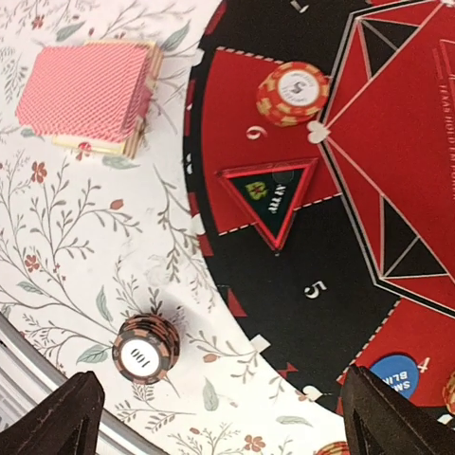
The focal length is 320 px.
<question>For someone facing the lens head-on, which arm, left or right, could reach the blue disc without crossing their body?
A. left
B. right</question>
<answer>A</answer>
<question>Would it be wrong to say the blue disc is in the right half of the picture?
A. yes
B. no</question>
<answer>B</answer>
